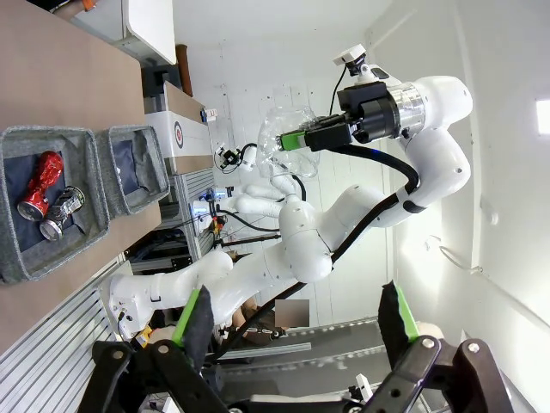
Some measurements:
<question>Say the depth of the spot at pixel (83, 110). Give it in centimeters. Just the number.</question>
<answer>62.1</answer>
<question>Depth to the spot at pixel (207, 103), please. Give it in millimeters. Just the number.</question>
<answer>3468</answer>
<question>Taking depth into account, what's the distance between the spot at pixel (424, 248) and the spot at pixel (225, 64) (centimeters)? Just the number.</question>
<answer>301.1</answer>
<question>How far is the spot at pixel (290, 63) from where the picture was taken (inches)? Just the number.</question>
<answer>133.4</answer>
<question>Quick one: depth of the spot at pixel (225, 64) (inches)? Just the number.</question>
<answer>132.4</answer>
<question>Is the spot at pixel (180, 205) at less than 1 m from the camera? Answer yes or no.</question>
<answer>No.</answer>
